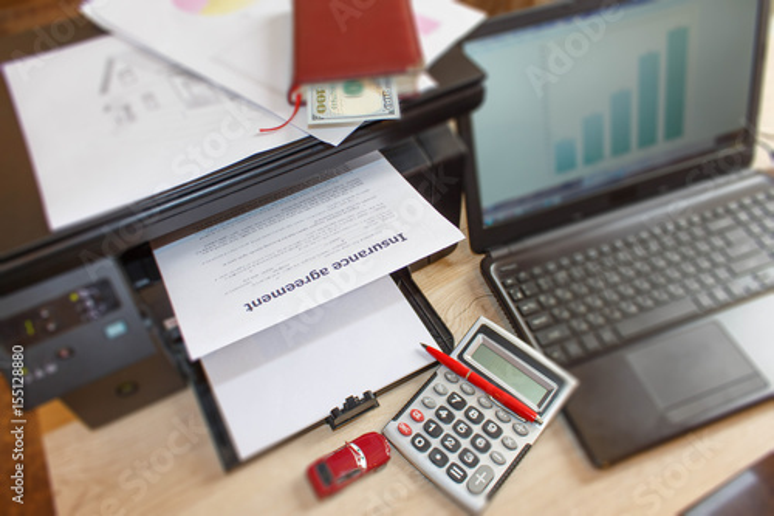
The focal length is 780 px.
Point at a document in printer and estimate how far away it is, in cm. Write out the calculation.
Position in the image: (296, 251)
Opposite edges: (172, 301), (426, 202)
Size in pixels = √((426 - 172)² + (301 - 202)²) = 273 px
True size ≈ 22.0 cm
Depth = focal length × true size / size in pixels = 780 × 22.0 / 273 = 62.9 cm
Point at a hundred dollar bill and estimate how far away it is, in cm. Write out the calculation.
Position in the image: (352, 101)
Opposite edges: (307, 106), (397, 96)
Size in pixels = √((397 - 307)² + (106 - 96)²) = 91 px
True size ≈ 7.2 cm
Depth = focal length × true size / size in pixels = 780 × 7.2 / 91 = 61.7 cm
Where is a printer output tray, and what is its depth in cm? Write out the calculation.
Position in the image: (217, 414)
Opposite edges: (205, 417), (437, 315)
Size in pixels = √((437 - 205)² + (417 - 315)²) = 253 px
True size ≈ 20.9 cm
Depth = focal length × true size / size in pixels = 780 × 20.9 / 253 = 64.4 cm
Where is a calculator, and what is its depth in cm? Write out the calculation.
Position in the image: (476, 419)
Opposite edges: (426, 476), (536, 350)
Size in pixels = √((536 - 426)² + (476 - 350)²) = 167 px
True size ≈ 13.1 cm
Depth = focal length × true size / size in pixels = 780 × 13.1 / 167 = 61.2 cm
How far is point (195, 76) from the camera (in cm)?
63.1
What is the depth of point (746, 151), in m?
0.741
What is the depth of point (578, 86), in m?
0.677
